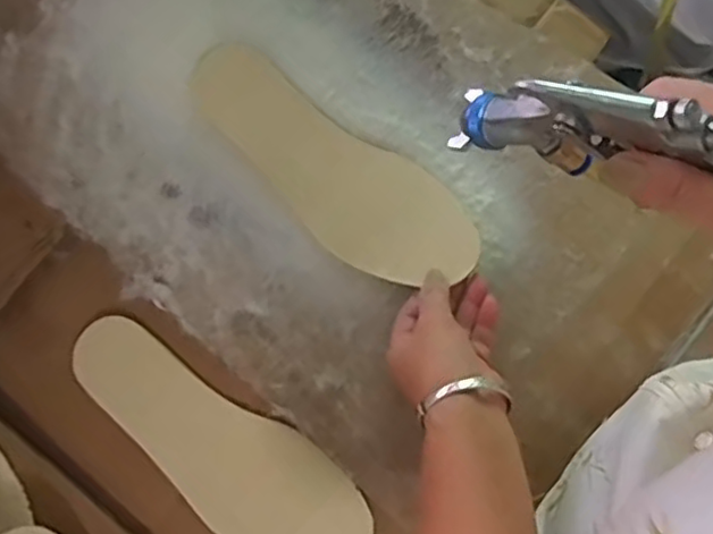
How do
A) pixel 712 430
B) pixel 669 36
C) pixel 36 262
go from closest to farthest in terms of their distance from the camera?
1. pixel 712 430
2. pixel 36 262
3. pixel 669 36

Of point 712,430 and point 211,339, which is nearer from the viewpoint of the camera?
point 712,430

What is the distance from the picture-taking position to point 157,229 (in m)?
0.568

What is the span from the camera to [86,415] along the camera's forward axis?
57.2 cm

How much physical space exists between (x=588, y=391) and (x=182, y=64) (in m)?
0.414

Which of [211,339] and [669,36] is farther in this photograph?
[669,36]

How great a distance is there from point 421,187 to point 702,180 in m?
0.300

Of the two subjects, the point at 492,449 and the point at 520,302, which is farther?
the point at 520,302

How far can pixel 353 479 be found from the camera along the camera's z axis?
55.0cm

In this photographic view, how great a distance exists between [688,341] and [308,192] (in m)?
0.321

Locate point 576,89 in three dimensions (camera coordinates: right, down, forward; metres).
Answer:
(0.085, -0.069, 0.265)

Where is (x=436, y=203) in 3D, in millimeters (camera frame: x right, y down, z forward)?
(64, -50, 555)

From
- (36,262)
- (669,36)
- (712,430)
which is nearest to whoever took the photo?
(712,430)

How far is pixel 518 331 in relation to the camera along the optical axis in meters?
0.554

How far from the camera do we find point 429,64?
574mm

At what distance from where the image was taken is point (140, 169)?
57.3 centimetres

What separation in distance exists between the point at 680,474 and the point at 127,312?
0.429 m

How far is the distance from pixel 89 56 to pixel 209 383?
0.916ft

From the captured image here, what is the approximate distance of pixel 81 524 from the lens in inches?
21.45

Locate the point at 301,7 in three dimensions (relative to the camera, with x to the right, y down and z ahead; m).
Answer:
(-0.045, -0.216, 0.583)

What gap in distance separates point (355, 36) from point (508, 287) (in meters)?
0.240

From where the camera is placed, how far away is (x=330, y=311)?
558 mm

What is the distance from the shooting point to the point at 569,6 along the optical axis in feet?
1.897
